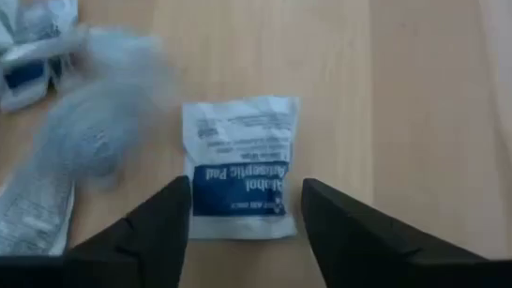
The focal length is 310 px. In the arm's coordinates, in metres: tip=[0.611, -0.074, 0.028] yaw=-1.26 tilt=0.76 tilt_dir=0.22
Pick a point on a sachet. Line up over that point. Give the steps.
Sachet: pixel (241, 167)
Going straight down, the gripper lands at: (241, 196)
Error right in the picture ≈ 0.000 m
Error up in the picture ≈ 0.009 m
Picture right, in the arm's axes = (cos(yaw), sin(yaw)) = (cos(-1.26), sin(-1.26)) = (0.306, -0.952)
Picture up, in the arm's axes = (-sin(yaw), cos(yaw)) = (0.952, 0.306)
Move = error right · picture right + error up · picture up = 0.000 · (0.306, -0.952) + 0.009 · (0.952, 0.306) = (0.009, 0.003) m
Target = tip + move = (0.611, -0.074) + (0.009, 0.003) = (0.620, -0.071) m
Length of the move = √(0.009² + 0.003²) = 0.009 m
Lined up to begin with (within 0.02 m)? 0.009 < 0.02, so yes
